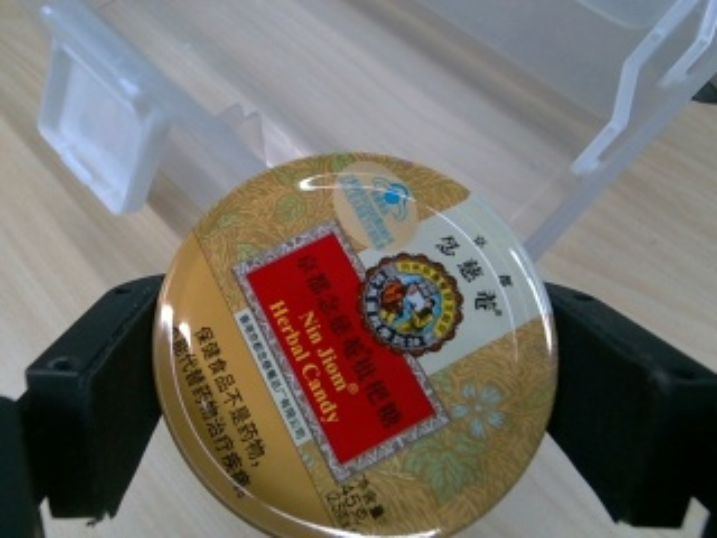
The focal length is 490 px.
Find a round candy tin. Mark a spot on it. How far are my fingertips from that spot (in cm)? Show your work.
Where the fingertips would meet: pixel (333, 297), depth ≈ 11.2 cm
Round candy tin: pixel (357, 341), depth ≈ 7.3 cm
Forward = object depth − fingertip depth = 7.3 − 11.2 = -3.9 cm
Right of the fingertips ≈ 0.0 cm
Down from the fingertips ≈ 0.4 cm
Distance = √(forward² + right² + down²) = √((-3.9)² + 0.0² + 0.4²) = 3.9 cm
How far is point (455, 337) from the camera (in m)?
0.072
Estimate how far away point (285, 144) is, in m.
0.279
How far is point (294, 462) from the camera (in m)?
0.068
